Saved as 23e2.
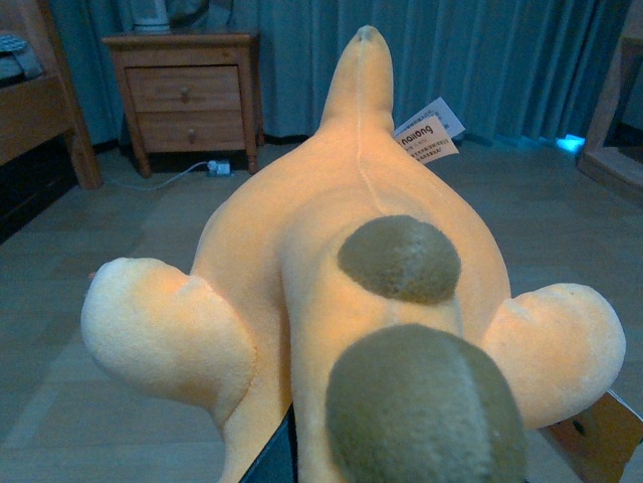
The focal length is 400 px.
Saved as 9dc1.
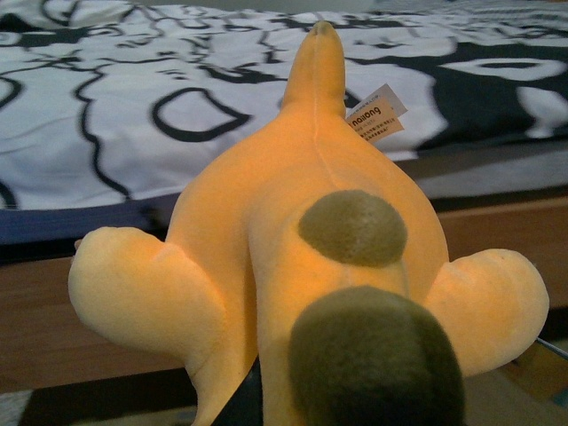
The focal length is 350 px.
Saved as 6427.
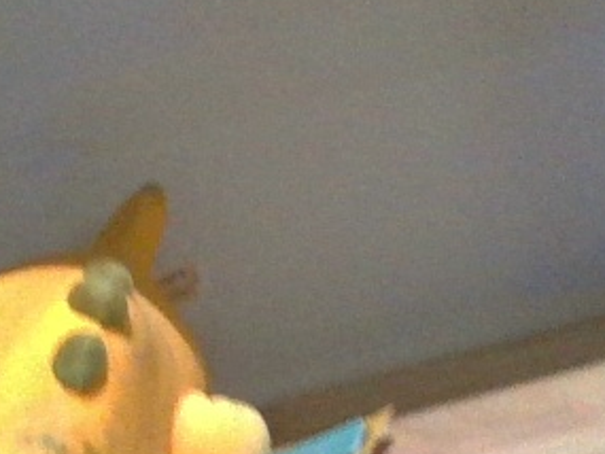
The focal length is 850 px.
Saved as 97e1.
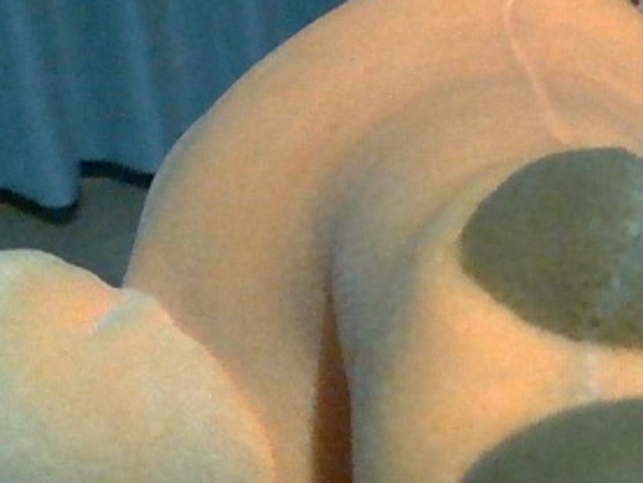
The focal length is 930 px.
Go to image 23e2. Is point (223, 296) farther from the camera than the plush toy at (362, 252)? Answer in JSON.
{"result": true}
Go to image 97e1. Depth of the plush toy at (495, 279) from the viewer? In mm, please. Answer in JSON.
{"result_mm": 68}
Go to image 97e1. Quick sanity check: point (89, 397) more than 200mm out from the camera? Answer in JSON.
{"result": false}
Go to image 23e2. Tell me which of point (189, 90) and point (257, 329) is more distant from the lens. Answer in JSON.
{"result": "point (189, 90)"}
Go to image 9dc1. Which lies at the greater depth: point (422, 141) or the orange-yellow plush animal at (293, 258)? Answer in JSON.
{"result": "point (422, 141)"}
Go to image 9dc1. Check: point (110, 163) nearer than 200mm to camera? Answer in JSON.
{"result": false}
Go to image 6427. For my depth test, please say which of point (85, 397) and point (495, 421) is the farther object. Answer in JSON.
{"result": "point (495, 421)"}
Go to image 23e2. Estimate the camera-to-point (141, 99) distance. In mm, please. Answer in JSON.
{"result_mm": 1339}
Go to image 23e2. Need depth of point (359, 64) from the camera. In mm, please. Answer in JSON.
{"result_mm": 172}
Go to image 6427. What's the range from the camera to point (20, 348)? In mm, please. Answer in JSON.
{"result_mm": 304}
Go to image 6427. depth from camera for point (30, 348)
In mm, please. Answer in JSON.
{"result_mm": 301}
